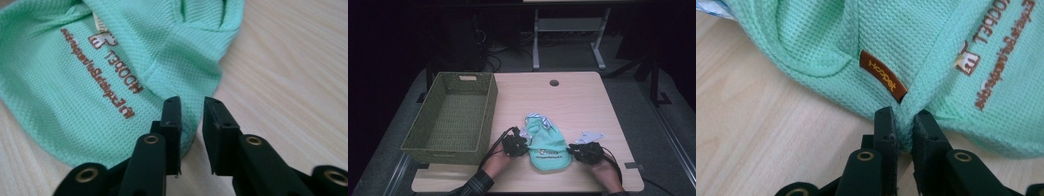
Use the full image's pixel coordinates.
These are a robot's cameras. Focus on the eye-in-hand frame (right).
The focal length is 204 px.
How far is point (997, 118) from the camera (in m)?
0.10
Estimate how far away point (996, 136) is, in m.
0.09
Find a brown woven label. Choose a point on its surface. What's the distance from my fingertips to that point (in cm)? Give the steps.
Where the fingertips would meet: pixel (901, 125), depth ≈ 11.4 cm
Brown woven label: pixel (882, 75), depth ≈ 9.7 cm
Ahead = object depth − fingertip depth = 9.7 − 11.4 = -1.7 cm
Right of the fingertips ≈ -1.0 cm
Down from the fingertips ≈ -2.5 cm
Straight-line distance = √(ahead² + right² + down²) = √((-1.7)² + (-1.0)² + (-2.5)²) = 3.2 cm
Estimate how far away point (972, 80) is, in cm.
10.4
